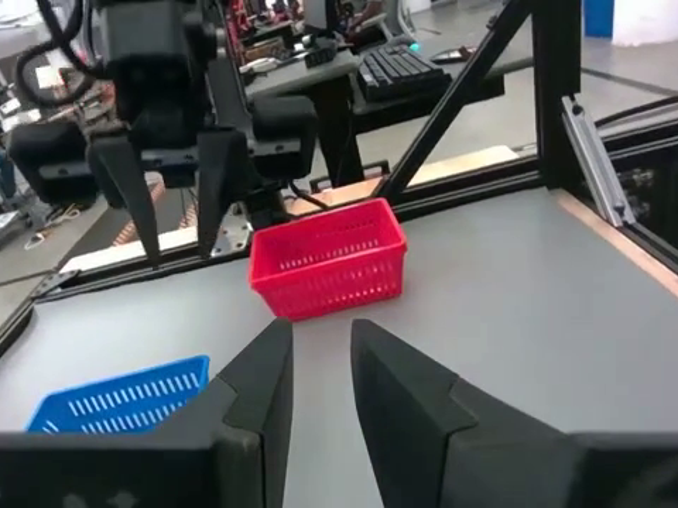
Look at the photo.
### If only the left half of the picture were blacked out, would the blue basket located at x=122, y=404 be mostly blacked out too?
yes

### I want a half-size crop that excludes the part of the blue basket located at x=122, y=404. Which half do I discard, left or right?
left

